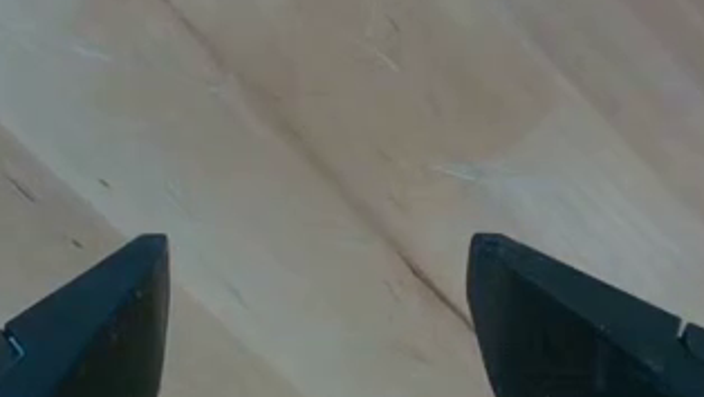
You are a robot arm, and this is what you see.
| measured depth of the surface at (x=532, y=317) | 9 cm. |
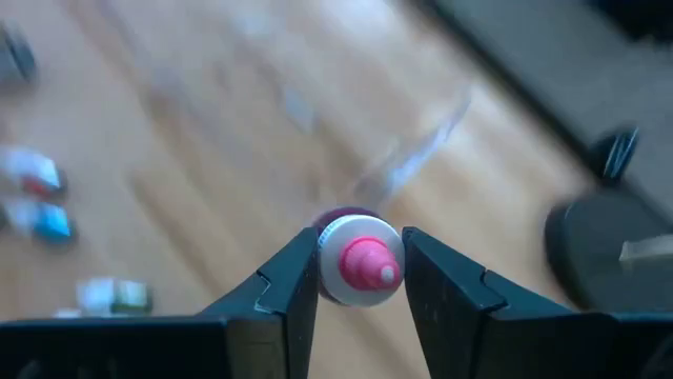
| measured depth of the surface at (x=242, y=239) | 29 cm. |
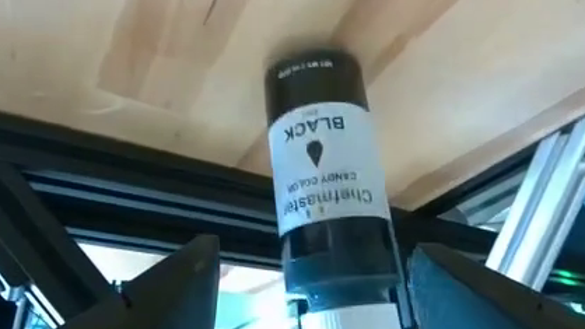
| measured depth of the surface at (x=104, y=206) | 22 cm. |
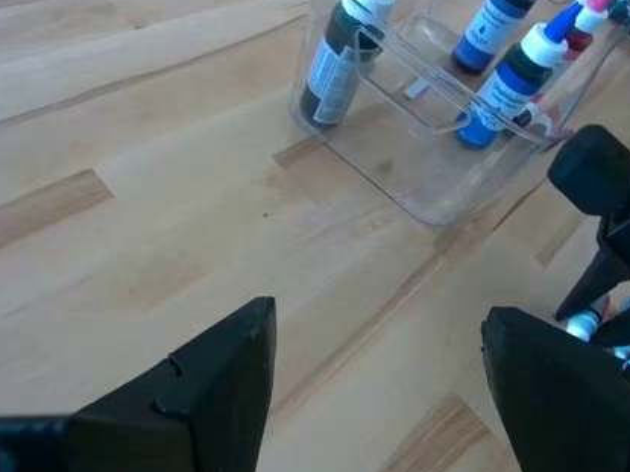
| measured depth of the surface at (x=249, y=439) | 8 cm. |
